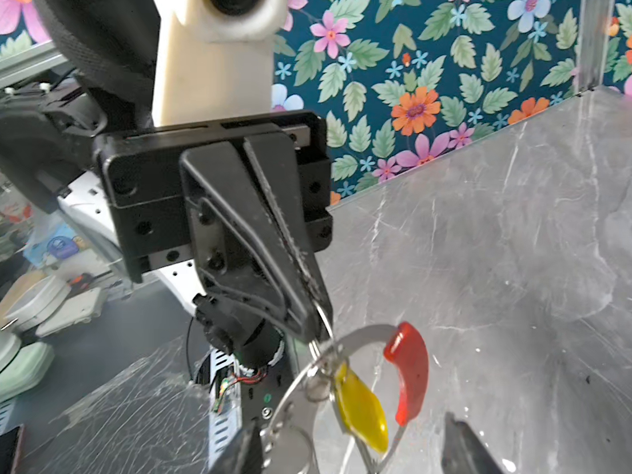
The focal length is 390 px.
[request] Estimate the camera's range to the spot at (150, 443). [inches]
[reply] 20.9 inches
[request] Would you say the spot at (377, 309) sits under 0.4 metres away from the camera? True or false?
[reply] false
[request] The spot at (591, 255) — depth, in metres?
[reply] 0.483 metres
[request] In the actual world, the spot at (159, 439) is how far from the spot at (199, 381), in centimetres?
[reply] 7.6 centimetres
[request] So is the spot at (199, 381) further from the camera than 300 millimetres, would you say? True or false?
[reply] true
